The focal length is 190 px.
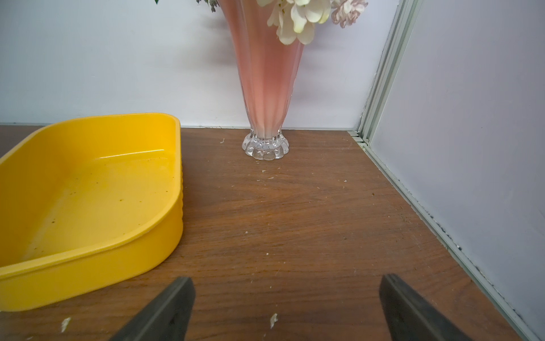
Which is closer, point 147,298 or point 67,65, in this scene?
point 147,298

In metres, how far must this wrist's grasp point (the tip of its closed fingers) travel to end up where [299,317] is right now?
0.109

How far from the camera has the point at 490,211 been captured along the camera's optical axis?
260mm

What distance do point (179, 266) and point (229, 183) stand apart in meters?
0.134

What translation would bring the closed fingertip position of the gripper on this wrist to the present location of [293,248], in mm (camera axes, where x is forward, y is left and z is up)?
(132, -18, -36)

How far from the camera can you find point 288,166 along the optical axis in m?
0.361

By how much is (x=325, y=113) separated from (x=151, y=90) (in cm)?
41.2

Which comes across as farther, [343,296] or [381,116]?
[381,116]

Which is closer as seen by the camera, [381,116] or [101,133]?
[101,133]

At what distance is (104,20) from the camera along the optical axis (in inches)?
13.43

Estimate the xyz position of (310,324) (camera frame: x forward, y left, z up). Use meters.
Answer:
(0.170, -0.028, -0.128)

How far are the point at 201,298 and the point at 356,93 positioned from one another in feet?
1.638

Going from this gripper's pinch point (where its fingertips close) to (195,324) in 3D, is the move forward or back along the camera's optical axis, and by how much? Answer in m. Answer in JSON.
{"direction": "forward", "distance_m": 0.067}

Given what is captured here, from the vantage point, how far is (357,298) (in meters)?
0.191

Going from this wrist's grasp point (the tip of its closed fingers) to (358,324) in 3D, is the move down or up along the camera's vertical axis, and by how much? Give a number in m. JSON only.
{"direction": "down", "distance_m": 0.079}

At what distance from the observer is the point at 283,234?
24.2 cm

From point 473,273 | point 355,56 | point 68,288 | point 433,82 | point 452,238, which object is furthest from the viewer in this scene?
point 355,56

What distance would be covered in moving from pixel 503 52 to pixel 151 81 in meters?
0.587

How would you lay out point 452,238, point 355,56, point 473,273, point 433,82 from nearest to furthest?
1. point 473,273
2. point 452,238
3. point 433,82
4. point 355,56

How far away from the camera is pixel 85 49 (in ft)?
1.186

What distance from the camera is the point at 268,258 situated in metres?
0.215

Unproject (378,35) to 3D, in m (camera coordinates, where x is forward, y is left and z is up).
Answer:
(0.414, -0.217, 0.275)

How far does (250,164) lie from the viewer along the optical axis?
35.3 centimetres

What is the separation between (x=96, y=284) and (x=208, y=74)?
380 millimetres

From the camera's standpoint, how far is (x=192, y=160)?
13.69 inches

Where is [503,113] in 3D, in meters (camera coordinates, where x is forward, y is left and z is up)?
(0.245, -0.292, 0.069)

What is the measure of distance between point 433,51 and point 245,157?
38.4cm
